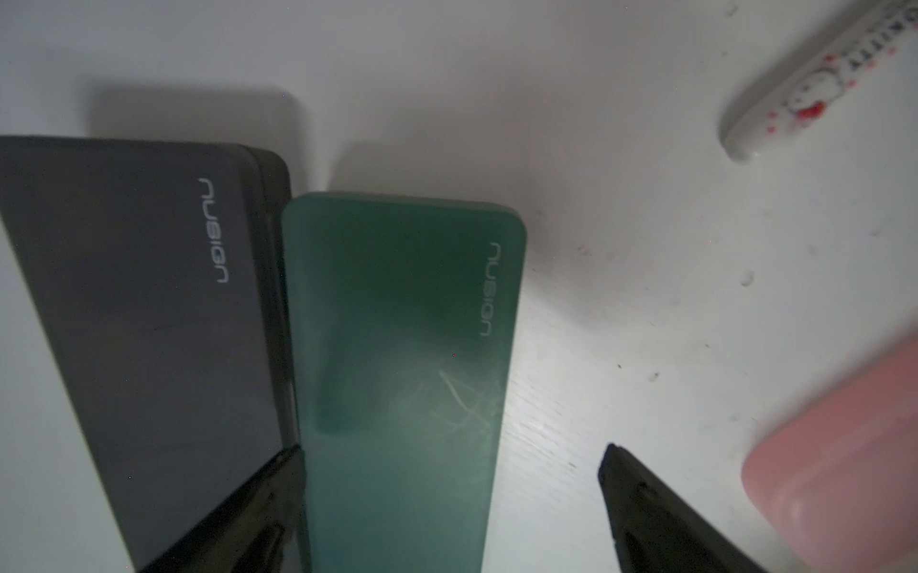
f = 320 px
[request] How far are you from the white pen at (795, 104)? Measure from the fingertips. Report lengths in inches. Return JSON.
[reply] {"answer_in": 5.5}
